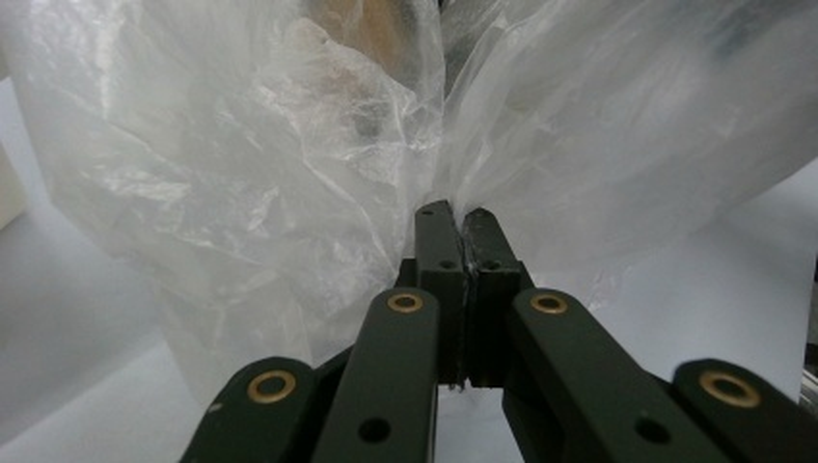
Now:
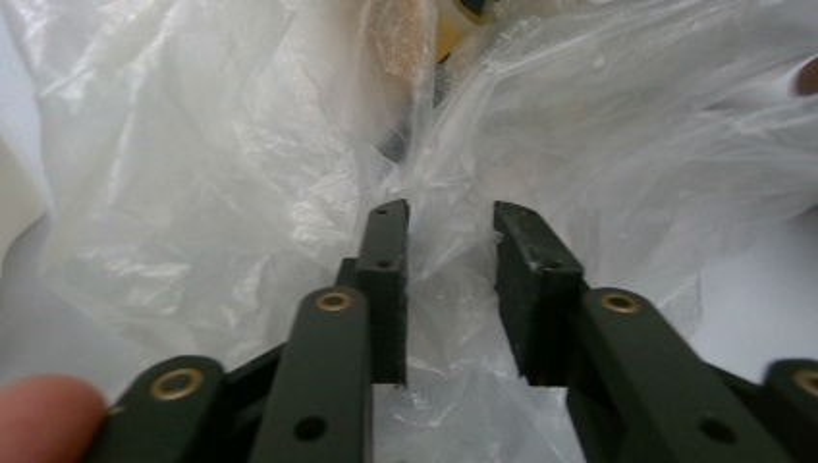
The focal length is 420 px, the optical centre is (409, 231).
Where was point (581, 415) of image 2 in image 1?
on the gripper
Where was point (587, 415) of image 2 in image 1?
on the gripper
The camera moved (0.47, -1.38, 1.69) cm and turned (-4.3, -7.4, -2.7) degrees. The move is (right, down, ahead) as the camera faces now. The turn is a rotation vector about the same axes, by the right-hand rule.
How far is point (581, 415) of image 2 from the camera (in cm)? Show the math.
In image 1: it moves with the camera, so can't triangulate
Depth ≈ 7.1 cm
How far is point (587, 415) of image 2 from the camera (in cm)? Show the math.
In image 1: it moves with the camera, so can't triangulate
Depth ≈ 6.9 cm
